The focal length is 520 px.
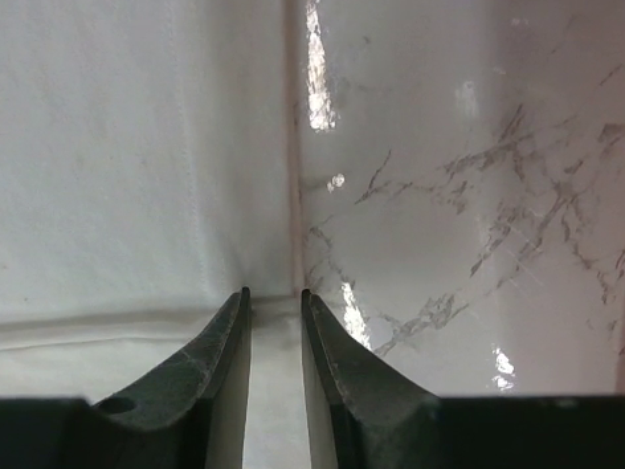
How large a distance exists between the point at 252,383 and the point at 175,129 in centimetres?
9.3

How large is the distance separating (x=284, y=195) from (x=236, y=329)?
0.124ft

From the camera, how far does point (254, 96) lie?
12.2cm

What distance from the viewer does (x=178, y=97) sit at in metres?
0.120

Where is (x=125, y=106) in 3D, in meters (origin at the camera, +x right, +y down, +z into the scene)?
(-0.044, -0.030, 0.119)

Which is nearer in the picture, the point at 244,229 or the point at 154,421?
the point at 154,421

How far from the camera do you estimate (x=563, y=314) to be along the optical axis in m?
0.181

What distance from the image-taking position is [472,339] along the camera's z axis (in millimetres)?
181

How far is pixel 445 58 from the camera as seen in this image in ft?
0.411

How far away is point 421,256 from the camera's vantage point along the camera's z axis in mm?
157

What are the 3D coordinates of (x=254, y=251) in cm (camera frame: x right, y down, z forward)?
(-1.6, 0.5, 14.7)

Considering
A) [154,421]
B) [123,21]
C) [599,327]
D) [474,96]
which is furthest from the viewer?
[599,327]

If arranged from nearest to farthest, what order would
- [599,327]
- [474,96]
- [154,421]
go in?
[154,421] < [474,96] < [599,327]

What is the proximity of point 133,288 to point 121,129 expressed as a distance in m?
0.048

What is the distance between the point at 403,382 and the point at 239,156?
70mm

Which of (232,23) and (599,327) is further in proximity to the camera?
(599,327)

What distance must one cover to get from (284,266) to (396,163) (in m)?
0.044

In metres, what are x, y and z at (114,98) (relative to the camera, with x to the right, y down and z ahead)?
(-0.046, -0.032, 0.117)

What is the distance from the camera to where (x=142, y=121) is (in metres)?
0.121

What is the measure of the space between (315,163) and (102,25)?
5.9 cm

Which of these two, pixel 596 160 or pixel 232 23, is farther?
pixel 596 160

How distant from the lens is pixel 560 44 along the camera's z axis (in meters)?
0.128

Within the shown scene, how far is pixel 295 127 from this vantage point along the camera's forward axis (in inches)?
5.06
